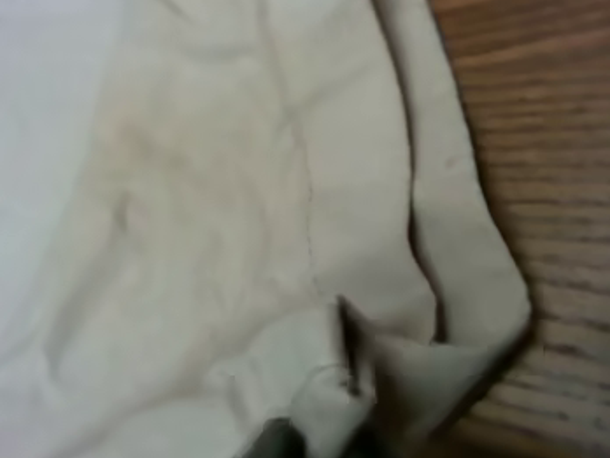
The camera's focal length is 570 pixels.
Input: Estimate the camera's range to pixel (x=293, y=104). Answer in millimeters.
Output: 148 mm
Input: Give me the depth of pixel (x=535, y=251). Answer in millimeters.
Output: 108 mm
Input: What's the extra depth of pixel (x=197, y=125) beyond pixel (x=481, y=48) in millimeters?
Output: 46 mm
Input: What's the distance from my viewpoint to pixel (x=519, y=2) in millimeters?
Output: 121 mm
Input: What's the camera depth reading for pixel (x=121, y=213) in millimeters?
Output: 181 mm
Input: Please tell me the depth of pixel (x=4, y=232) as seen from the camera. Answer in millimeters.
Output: 223 mm
